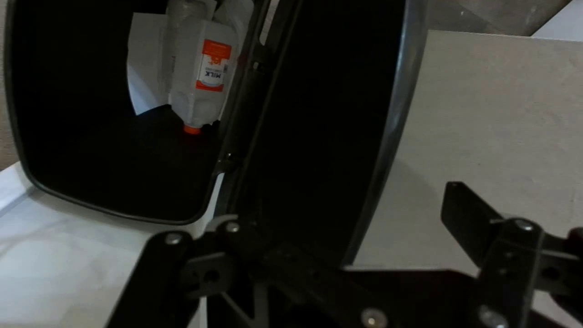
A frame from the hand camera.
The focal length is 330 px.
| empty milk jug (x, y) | [205, 73] |
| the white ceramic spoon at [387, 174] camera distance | Not in frame. |
